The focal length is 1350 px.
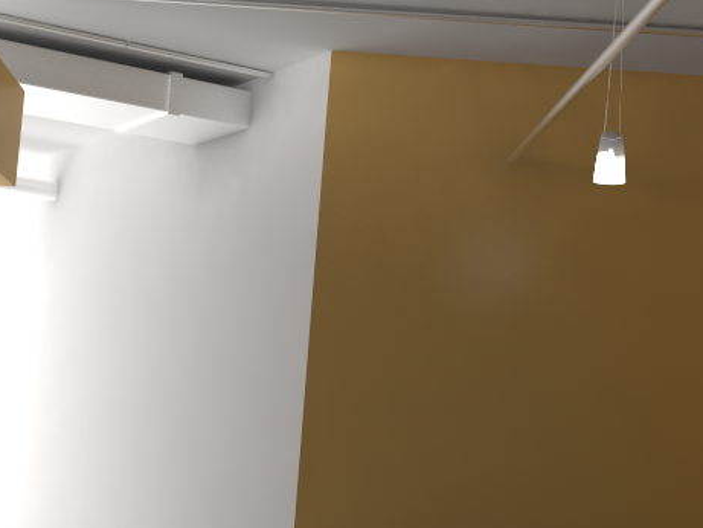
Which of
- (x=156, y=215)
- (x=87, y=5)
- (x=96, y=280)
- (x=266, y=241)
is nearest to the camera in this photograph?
(x=87, y=5)

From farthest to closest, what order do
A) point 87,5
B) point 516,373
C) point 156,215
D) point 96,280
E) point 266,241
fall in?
point 96,280 > point 156,215 > point 266,241 > point 516,373 > point 87,5

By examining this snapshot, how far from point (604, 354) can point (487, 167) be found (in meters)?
1.57

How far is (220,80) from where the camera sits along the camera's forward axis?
11004mm

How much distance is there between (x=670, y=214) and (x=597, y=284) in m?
0.72

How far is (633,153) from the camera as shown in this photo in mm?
10000

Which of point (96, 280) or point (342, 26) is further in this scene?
point (96, 280)

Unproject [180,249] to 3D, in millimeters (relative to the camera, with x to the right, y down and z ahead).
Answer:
(-1481, -127, 11672)

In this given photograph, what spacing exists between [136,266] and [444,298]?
12.2 ft

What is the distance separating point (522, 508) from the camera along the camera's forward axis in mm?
9659

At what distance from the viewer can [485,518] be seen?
31.6ft

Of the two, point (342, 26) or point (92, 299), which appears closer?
point (342, 26)

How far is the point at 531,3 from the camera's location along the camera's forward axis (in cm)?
867

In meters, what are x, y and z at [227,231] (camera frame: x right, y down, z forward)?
(-1.00, -0.27, 10.97)

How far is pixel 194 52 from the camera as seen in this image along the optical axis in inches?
402

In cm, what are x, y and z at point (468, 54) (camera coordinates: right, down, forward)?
(82, -149, 987)

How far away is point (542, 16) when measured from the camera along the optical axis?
8.91 meters

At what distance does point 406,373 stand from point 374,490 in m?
0.86

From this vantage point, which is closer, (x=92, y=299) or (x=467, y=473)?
(x=467, y=473)

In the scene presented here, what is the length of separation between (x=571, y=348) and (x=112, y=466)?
469 cm

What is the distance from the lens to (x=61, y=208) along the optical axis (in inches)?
562

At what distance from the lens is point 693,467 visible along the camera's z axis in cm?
976

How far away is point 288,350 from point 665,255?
2751 mm
